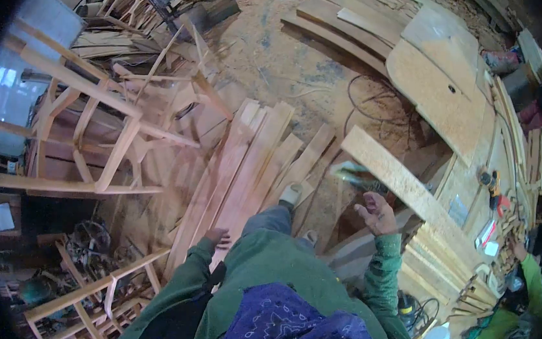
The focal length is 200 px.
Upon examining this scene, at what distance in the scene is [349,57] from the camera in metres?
1.292

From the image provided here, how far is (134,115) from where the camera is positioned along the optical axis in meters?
0.733

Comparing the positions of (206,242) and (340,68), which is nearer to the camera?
(206,242)

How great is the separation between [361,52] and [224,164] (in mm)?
1336

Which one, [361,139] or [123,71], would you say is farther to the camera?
[123,71]

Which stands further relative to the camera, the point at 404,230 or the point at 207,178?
the point at 207,178

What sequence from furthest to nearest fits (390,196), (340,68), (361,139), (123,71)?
(340,68), (123,71), (390,196), (361,139)

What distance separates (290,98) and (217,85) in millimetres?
609

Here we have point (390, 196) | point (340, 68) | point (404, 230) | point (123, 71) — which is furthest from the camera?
point (340, 68)

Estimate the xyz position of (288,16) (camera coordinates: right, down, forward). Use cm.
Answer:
(14.5, -134.3, 136.9)

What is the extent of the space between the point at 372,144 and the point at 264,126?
86.1 centimetres

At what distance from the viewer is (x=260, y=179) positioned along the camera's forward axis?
1271mm

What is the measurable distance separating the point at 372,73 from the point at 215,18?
155.9 centimetres

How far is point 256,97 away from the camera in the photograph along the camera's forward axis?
4.569 feet

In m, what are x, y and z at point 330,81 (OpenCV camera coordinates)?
(0.447, -0.671, 1.359)

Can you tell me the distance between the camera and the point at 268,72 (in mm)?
1407

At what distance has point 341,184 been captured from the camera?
4.235 ft

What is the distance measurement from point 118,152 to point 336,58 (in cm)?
158.8

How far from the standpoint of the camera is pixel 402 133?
1226 mm

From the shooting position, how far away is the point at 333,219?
4.137ft

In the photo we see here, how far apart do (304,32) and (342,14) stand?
37.5 cm

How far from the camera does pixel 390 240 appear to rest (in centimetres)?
35.9

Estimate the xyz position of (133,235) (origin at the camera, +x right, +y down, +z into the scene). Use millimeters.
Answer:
(-1163, 555, 1318)
